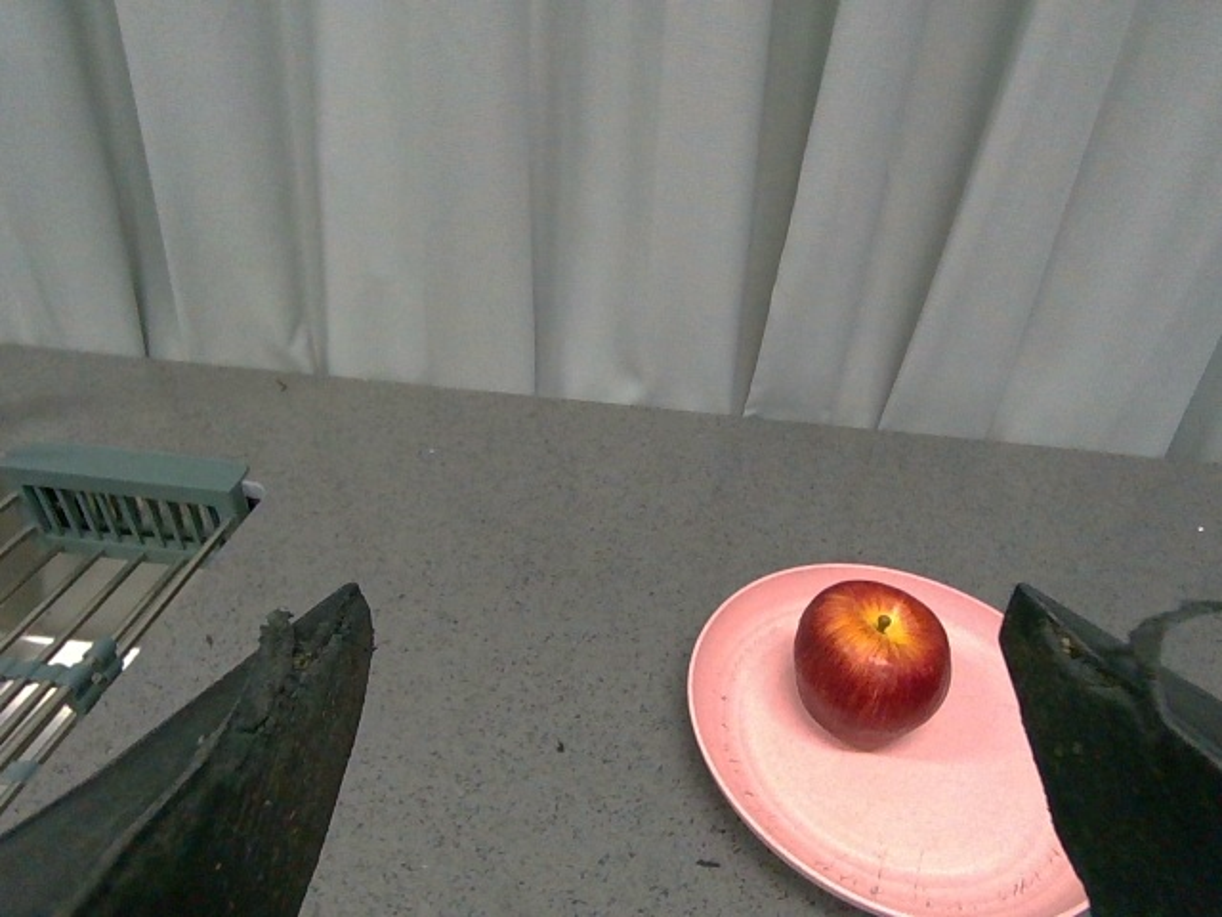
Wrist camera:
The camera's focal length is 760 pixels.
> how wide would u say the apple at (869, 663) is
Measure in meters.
0.076 meters
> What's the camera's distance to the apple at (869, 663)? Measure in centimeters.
37.3 centimeters
